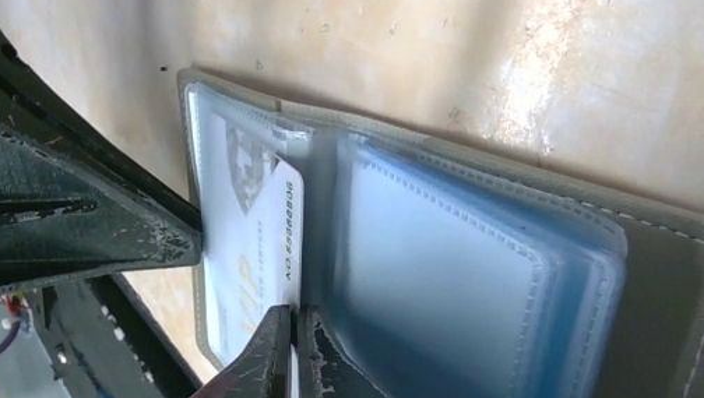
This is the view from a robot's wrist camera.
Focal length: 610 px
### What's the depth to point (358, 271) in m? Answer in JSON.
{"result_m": 0.140}

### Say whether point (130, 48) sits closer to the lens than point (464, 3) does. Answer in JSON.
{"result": false}

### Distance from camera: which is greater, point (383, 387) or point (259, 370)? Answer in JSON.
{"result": "point (383, 387)"}

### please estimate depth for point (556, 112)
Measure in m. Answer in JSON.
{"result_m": 0.102}

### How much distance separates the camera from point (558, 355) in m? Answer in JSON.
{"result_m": 0.101}

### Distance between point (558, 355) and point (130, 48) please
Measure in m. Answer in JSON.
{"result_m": 0.184}

